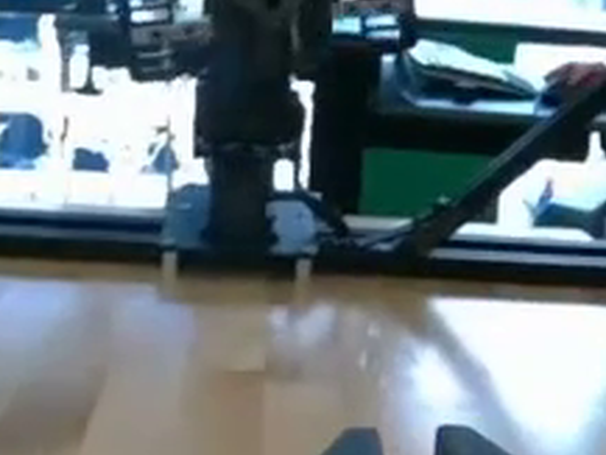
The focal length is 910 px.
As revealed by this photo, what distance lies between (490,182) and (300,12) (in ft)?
0.815

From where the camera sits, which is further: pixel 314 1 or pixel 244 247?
pixel 244 247

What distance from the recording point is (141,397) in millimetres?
529

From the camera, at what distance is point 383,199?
128.8 cm

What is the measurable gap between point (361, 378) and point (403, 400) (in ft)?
0.123

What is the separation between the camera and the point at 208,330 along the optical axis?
63.0 centimetres

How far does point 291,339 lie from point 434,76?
2.496 ft

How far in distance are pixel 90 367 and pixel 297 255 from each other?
0.224 m

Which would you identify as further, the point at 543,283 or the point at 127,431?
the point at 543,283

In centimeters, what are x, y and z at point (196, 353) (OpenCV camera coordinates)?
(-7.0, 8.3, 59.2)

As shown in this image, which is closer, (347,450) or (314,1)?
(347,450)

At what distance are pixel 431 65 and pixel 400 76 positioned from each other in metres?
0.056

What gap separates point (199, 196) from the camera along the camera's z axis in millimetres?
792

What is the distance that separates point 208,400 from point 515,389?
19.5 cm

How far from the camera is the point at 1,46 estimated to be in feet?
8.982

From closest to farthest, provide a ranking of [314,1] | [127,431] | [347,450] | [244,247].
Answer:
[347,450]
[127,431]
[314,1]
[244,247]

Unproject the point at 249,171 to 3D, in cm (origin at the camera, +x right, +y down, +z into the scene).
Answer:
(-4.2, -4.4, 73.5)

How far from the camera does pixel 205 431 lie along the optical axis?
1.616 feet

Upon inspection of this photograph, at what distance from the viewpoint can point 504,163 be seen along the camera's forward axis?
74.3 cm

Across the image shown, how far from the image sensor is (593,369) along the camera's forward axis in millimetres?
607

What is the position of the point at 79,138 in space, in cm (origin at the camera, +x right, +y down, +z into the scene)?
(-68.1, -26.8, 280.4)

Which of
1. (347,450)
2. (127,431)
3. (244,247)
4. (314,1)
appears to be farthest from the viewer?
(244,247)

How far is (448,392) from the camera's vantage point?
0.558 meters
